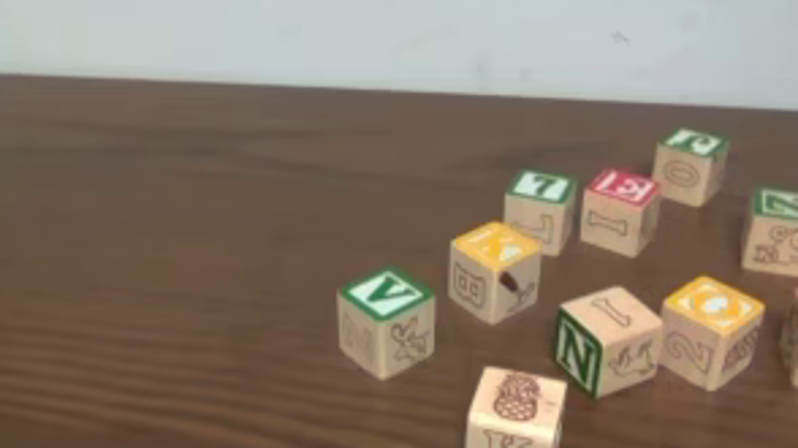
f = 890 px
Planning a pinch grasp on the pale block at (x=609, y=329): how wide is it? Approx. 4.3 cm.
